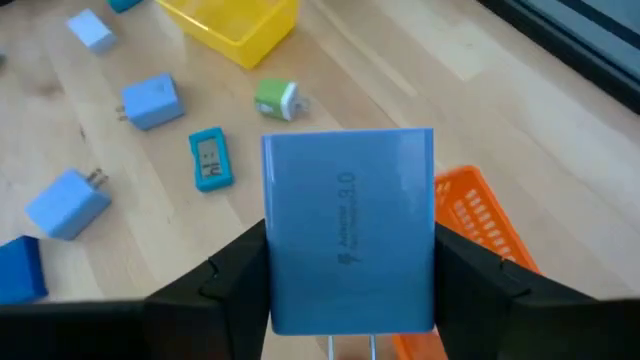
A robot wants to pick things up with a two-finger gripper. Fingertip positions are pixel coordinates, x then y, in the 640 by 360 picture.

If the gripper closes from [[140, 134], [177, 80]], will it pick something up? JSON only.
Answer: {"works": true}

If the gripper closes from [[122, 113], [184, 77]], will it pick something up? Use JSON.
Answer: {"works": true}

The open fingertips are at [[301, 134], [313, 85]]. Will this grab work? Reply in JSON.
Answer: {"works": false, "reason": "slips"}

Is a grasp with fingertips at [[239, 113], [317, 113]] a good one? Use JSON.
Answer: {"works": true}

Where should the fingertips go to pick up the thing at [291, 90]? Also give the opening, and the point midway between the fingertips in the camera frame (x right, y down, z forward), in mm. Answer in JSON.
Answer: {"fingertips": [[276, 134], [299, 81]], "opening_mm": 71, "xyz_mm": [-33, -77, 350]}

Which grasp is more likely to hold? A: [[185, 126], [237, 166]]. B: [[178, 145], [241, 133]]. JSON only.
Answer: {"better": "B", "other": "slips"}

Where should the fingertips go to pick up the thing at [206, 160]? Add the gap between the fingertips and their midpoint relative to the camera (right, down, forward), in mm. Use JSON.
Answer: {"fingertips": [[187, 169], [239, 153]], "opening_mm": 56, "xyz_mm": [-109, -18, 337]}

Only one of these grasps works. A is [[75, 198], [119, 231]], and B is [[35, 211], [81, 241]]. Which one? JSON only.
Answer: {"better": "B", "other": "finger_hits_object"}

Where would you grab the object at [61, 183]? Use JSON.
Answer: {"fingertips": [[57, 248], [110, 182]]}

